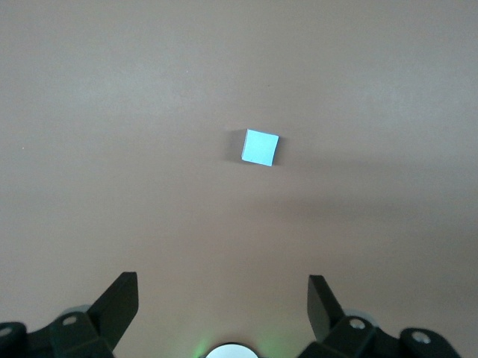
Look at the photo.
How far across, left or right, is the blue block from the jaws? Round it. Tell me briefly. 2 in to the right or so.
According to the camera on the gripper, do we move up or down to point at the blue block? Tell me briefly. The answer is up.
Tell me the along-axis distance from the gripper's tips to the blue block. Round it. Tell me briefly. The blue block is 16 in ahead.
